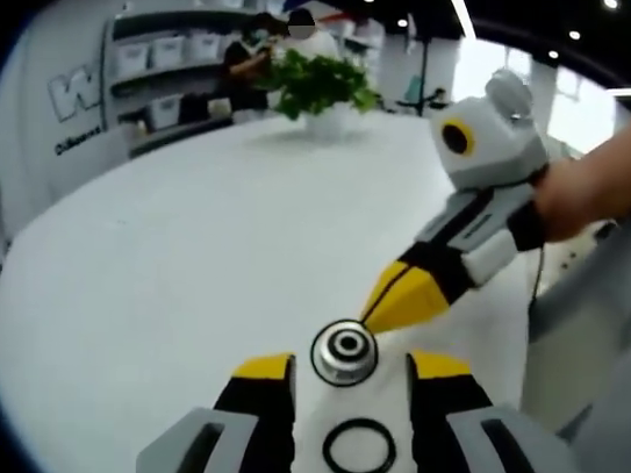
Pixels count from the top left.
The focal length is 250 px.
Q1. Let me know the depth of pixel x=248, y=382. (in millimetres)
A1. Approx. 82 mm

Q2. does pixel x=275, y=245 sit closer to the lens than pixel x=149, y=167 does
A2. Yes

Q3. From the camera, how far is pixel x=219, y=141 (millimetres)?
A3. Approx. 810 mm

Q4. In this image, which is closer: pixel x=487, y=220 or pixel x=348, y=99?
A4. Pixel x=487, y=220

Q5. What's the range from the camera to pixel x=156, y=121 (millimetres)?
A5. Approx. 1672 mm

